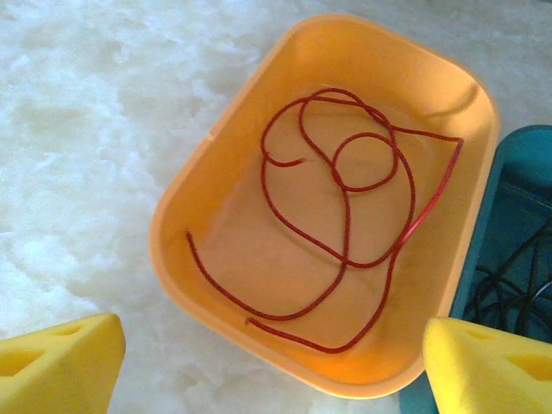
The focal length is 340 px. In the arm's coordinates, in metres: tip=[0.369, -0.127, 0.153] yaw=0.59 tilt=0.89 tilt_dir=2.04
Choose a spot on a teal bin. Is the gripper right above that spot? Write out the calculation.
Teal bin: pixel (516, 206)
Going straight down, the gripper lands at: (249, 345)
Error right in the picture ~ 0.223 m
Error up in the picture ~ 0.112 m
Picture right, in the arm's axes = (cos(yaw), sin(yaw)) = (cos(0.59), sin(0.59)) = (0.831, 0.556)
Picture up, in the arm's axes = (-sin(yaw), cos(yaw)) = (-0.556, 0.831)
Move = error right * picture right + error up * picture up = 0.223 * (0.831, 0.556) + 0.112 * (-0.556, 0.831) = (0.123, 0.217) m
New position = tip + move = (0.369, -0.127) + (0.123, 0.217) = (0.492, 0.090) m
Distance to move = sqrt(0.123**2 + 0.217**2) = 0.249 m
Lined up (within 0.02 m)? 0.249 >= 0.02, so no
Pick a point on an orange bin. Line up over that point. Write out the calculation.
Orange bin: pixel (274, 271)
Going straight down, the gripper lands at: (249, 345)
Error right in the picture ~ 0.021 m
Error up in the picture ~ 0.052 m
Picture right, in the arm's axes = (cos(yaw), sin(yaw)) = (cos(0.59), sin(0.59)) = (0.831, 0.556)
Picture up, in the arm's axes = (-sin(yaw), cos(yaw)) = (-0.556, 0.831)
Move = error right * picture right + error up * picture up = 0.021 * (0.831, 0.556) + 0.052 * (-0.556, 0.831) = (-0.011, 0.055) m
New position = tip + move = (0.369, -0.127) + (-0.011, 0.055) = (0.358, -0.072) m
Distance to move = sqrt((-0.011)**2 + 0.055**2) = 0.056 m
Lined up to begin with (within 0.02 m)? 0.056 >= 0.02, so no
